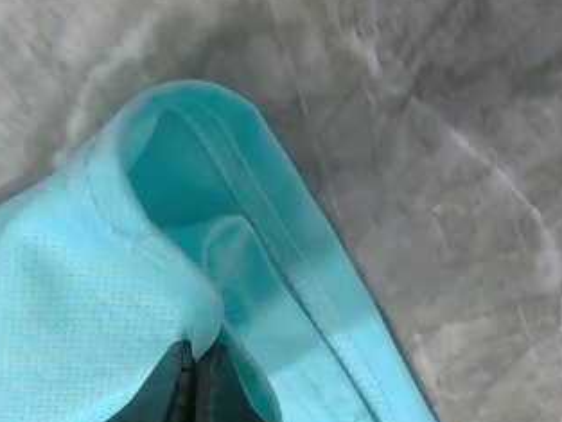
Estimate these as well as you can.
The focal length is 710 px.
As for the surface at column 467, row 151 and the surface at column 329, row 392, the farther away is the surface at column 329, row 392.
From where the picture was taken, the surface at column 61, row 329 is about 16 cm away.
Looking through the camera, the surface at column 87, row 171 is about 15 cm away.
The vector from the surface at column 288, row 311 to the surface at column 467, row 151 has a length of 6 cm.
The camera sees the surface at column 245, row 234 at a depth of 17 cm.
